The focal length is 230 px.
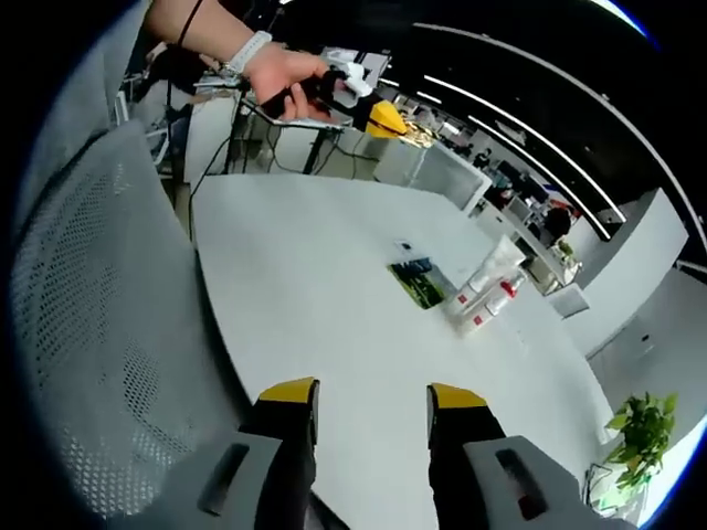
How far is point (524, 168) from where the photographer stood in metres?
4.31

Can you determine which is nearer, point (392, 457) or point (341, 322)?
point (392, 457)

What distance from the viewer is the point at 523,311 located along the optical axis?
2.122 feet

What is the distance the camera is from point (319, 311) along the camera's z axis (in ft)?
1.03

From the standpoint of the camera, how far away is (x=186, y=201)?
1.23 meters

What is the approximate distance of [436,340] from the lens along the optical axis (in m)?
0.38

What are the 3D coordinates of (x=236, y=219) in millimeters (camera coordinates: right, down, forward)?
(-234, -103, 362)

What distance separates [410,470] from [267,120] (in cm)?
80.3

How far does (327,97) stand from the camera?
0.22 m

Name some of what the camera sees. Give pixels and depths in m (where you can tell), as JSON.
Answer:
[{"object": "potted plant", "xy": [641, 425]}, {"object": "white table", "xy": [331, 287], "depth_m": 0.357}]

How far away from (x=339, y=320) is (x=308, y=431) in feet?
0.83

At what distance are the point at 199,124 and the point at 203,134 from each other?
94 millimetres

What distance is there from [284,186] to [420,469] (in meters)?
0.60

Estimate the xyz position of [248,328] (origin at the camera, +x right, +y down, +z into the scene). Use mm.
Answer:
(-143, 61, 248)

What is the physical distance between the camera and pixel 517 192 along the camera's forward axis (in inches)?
149.96

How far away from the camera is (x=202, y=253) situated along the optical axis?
282 mm

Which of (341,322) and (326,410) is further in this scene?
(341,322)
